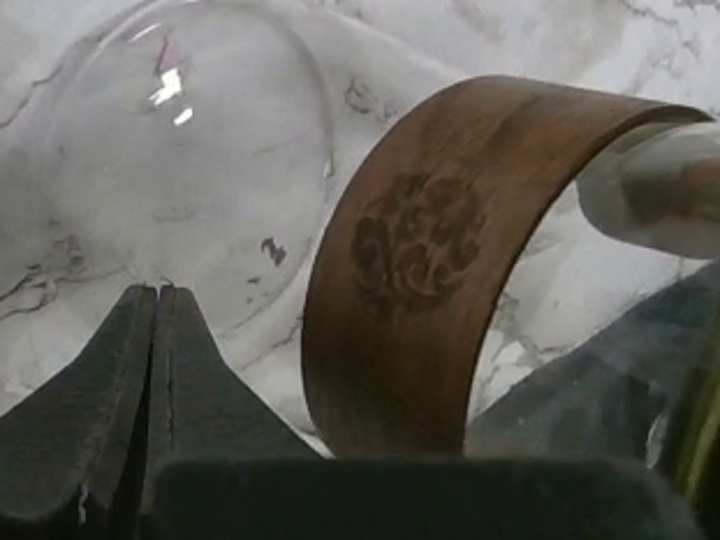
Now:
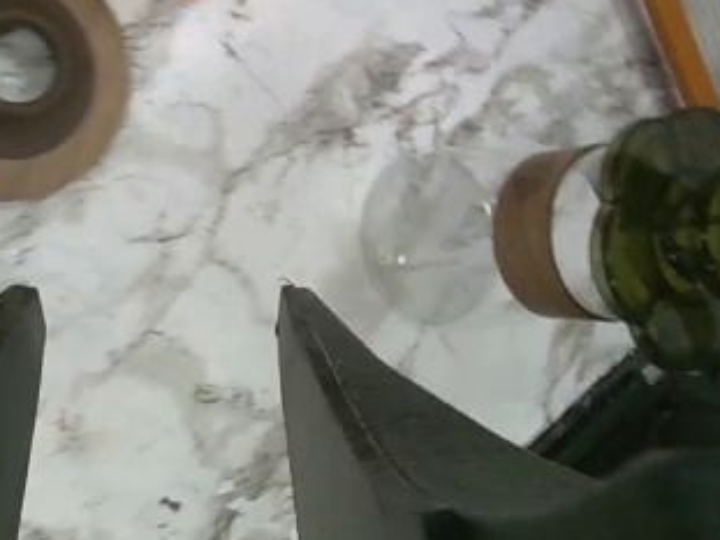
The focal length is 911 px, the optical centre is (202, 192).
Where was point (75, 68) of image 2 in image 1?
out of view
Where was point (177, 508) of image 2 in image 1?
[281, 257]
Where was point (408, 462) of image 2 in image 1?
on the gripper
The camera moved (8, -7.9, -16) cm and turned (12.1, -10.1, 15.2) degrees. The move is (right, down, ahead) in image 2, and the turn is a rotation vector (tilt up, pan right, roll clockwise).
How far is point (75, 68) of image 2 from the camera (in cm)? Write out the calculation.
Match in image 1: out of view, so can't triangulate
Depth ~ 35.7 cm
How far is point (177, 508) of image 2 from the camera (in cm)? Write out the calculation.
Match in image 1: (281, 257)
Lens distortion: small
With the camera's turn undone = (281, 257) rotated by (-12.1, 10.1, -15.2) degrees = (494, 413)
Disparity in x = 494 - 177 = 317 px
Pixels from centre = 494 - 202 = 292 px
Depth = (focal length * move right - pixels from centre * move ahead) / disparity = (911 * 8 - 292 * (-16)) / 317 = (7288 - (-4672)) / 317 = 11960 / 317 = 37.7 cm
